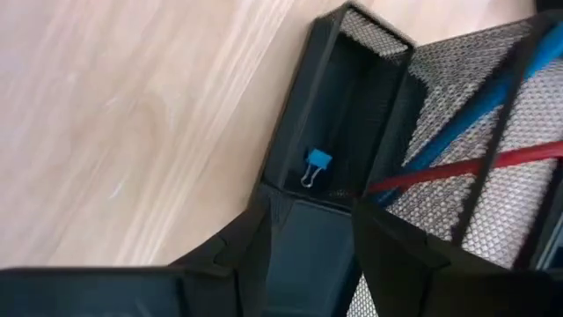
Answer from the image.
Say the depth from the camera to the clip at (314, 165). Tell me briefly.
Close to 7.5 inches.
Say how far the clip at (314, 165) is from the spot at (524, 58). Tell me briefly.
I get 4.6 inches.
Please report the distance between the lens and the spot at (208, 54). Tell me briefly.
Estimated at 6.2 inches.
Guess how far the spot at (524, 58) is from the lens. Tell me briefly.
Its depth is about 4.3 inches.
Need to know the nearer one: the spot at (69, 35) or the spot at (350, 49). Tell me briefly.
The spot at (69, 35) is in front.
